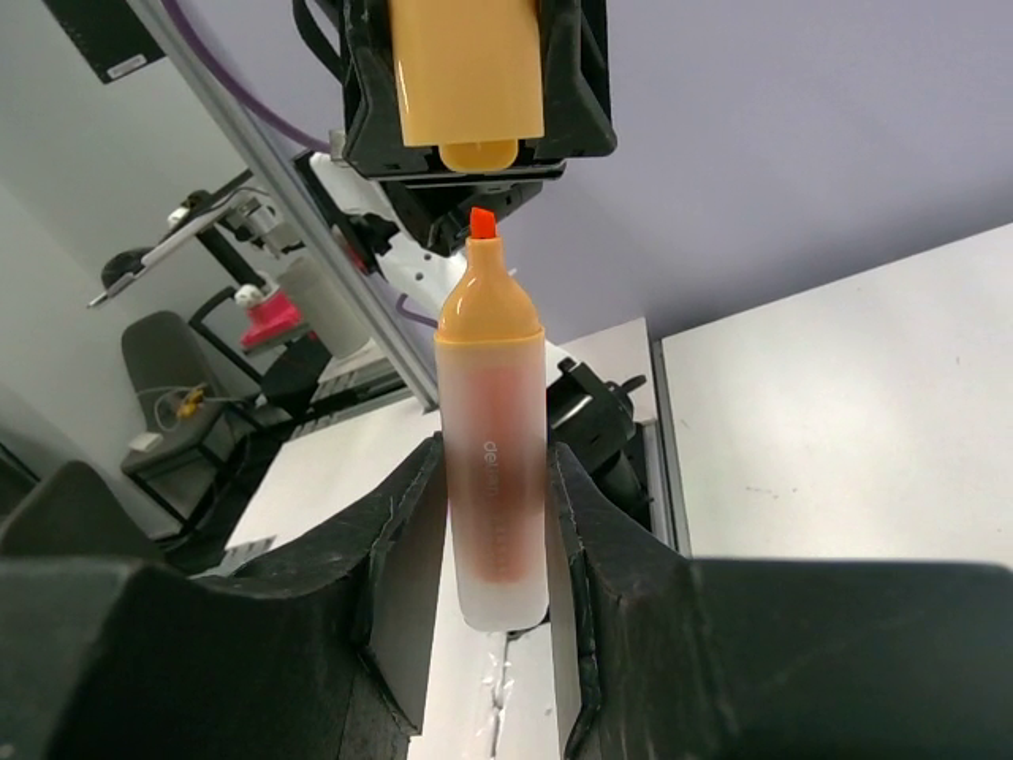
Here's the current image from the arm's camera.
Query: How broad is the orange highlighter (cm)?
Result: 2.3cm
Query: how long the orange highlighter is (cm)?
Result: 10.1cm
